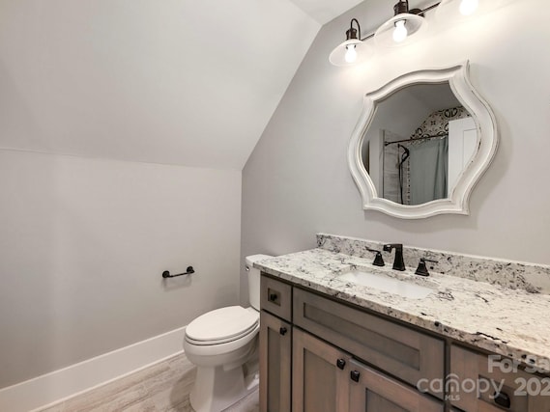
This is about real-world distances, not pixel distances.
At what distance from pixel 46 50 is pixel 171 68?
590 mm

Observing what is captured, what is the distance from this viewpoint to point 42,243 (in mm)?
1585

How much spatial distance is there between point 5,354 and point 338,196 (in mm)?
2262

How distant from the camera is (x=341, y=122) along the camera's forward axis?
1595mm

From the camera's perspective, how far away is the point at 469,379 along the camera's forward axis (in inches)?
25.4

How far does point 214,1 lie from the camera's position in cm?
138

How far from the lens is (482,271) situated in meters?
1.06

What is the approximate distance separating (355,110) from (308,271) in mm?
1042

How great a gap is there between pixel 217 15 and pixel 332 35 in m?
0.77

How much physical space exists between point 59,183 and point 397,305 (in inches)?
81.3

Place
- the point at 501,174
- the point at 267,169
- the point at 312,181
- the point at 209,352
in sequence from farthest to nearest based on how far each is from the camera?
the point at 267,169 → the point at 312,181 → the point at 209,352 → the point at 501,174

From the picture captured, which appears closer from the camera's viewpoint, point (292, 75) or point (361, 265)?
point (361, 265)

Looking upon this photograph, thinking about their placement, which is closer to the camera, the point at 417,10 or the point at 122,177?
the point at 417,10

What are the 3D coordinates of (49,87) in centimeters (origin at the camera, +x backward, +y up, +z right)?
(-137, 66, -125)

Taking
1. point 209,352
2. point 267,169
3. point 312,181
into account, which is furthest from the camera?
point 267,169

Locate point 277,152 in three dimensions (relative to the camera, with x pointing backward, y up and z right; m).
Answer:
(-2.07, 0.45, 0.03)

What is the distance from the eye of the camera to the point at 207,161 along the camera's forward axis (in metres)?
2.23

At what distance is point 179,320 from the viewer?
2.18 m

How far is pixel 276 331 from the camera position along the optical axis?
1.20 m

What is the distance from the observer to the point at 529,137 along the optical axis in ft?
3.20

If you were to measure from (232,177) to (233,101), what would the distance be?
0.77 metres

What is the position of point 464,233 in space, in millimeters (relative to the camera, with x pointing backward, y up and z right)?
(-1136, -132, 896)
